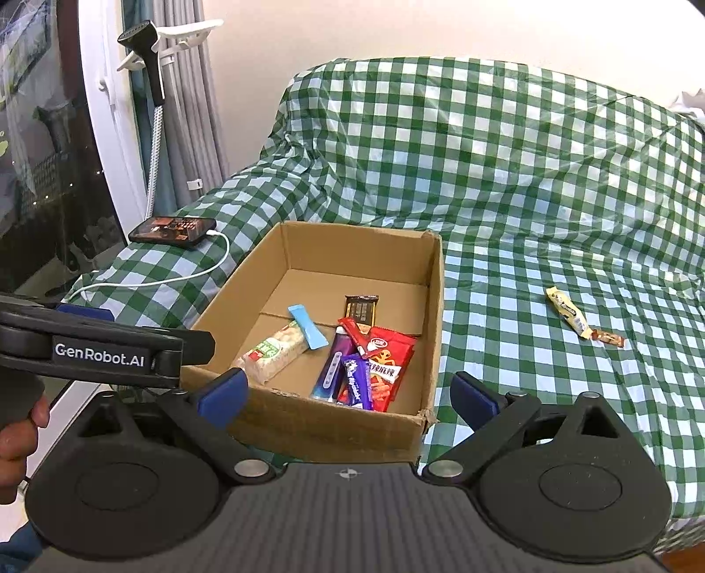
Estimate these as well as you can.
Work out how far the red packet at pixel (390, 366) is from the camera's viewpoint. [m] Depth: 0.410 m.
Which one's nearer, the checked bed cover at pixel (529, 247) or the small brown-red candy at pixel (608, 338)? The small brown-red candy is closer.
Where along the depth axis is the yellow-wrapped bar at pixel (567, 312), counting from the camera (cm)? The depth is 49.8 cm.
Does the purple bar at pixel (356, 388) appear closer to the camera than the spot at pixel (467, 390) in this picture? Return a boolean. False
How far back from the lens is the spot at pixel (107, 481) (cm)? Approximately 4.2 cm.
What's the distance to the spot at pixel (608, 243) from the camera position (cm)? Estimated at 61.5 cm.
